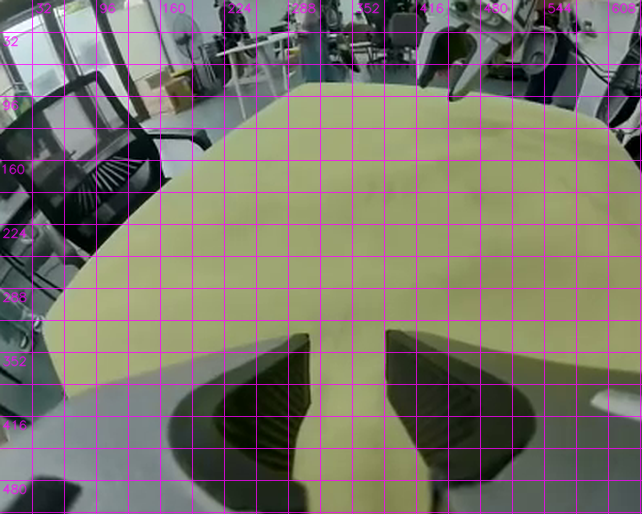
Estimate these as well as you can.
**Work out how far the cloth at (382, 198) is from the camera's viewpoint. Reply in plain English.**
By my estimate, the cloth at (382, 198) is 0.247 m from the camera.

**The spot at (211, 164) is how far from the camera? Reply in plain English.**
The camera sees the spot at (211, 164) at a depth of 0.348 m.

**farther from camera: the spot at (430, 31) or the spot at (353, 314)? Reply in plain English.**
Of the spot at (430, 31) and the spot at (353, 314), the camera is farther from the spot at (430, 31).

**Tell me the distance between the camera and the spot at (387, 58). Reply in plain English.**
Measured from the camera, the spot at (387, 58) is 2.806 m away.

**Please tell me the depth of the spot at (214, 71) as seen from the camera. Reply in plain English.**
The depth of the spot at (214, 71) is 3.425 m.

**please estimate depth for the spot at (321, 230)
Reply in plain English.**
The estimated depth of the spot at (321, 230) from the camera is 0.234 m.

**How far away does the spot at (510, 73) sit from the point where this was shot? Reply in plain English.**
The camera's distance to the spot at (510, 73) comes out to 2.136 m.

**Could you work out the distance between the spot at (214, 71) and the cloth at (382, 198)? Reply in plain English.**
As the crow flies, the spot at (214, 71) to the cloth at (382, 198) is 4.907 m.

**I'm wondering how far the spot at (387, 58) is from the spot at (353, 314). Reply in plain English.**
distance from the spot at (353, 314) to the spot at (387, 58) is roughly 4.057 m

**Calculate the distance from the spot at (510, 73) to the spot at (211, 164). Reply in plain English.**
Measured in 3D, the distance from the spot at (510, 73) to the spot at (211, 164) is 3.943 m.

